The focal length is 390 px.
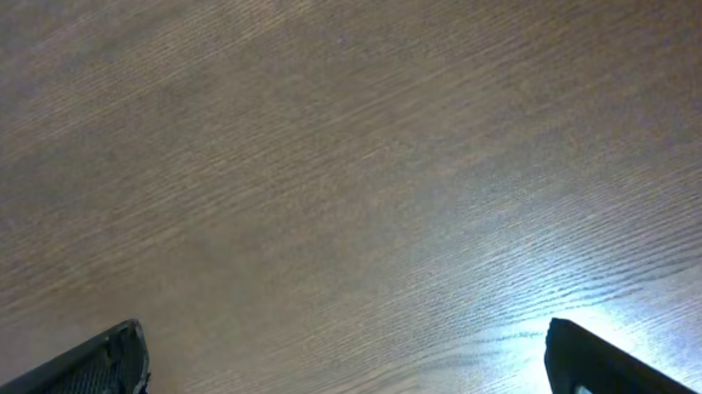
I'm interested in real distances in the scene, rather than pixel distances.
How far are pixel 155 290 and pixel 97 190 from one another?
8.1cm

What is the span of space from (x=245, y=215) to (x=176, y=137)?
7.2 cm

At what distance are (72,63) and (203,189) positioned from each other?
0.125 meters

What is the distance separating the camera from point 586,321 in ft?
0.933

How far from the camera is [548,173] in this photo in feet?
0.905

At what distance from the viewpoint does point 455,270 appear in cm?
27.9

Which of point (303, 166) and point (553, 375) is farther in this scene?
point (303, 166)

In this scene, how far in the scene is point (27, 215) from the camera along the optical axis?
0.269 meters

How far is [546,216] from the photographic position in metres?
0.278

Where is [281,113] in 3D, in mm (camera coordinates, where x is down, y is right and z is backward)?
(-57, -47, -268)

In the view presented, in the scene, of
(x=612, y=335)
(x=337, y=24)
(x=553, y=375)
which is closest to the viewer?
(x=553, y=375)

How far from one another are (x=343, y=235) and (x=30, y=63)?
0.813 feet

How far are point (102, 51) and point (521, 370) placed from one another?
1.218 feet

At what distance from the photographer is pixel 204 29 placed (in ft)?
0.863

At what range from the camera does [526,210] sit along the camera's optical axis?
27.7 centimetres

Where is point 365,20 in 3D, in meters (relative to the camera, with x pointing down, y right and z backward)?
(-0.119, 0.010, -0.265)

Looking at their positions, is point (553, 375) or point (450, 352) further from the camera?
point (450, 352)

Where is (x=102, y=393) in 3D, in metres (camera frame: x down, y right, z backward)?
(0.040, -0.050, -0.077)

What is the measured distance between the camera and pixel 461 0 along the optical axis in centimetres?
26.6

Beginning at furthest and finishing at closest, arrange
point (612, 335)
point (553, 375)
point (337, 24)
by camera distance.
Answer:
1. point (612, 335)
2. point (337, 24)
3. point (553, 375)

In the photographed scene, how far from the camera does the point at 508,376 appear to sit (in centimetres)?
28.6

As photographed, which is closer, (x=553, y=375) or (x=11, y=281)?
(x=553, y=375)

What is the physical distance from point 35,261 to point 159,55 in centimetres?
17.3
